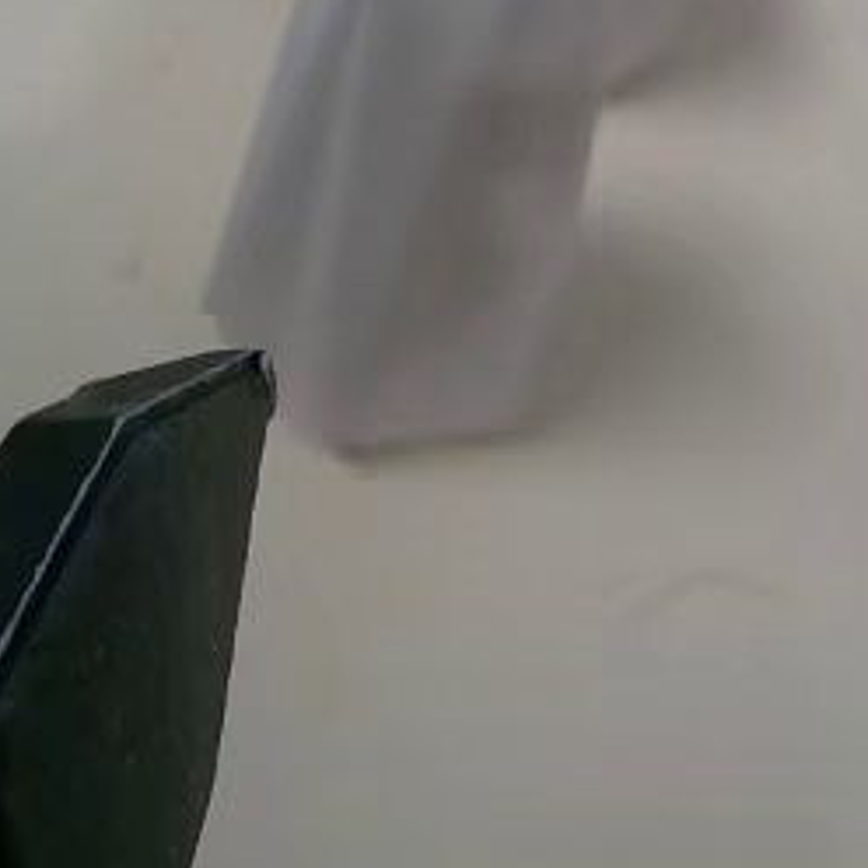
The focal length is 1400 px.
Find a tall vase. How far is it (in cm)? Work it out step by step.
Position in the image: (404, 215)
Edges: (278, 65), (588, 152)
Apparent span = √((588 - 278)² + (152 - 65)²) = 322 px
Real span ≈ 5.6 cm
Distance from the camera = focal length · real span / apparent span = 1400 · 5.6 / 322 = 24.3 cm
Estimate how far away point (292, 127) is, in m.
0.248
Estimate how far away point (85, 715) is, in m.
0.067
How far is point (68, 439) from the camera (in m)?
0.074
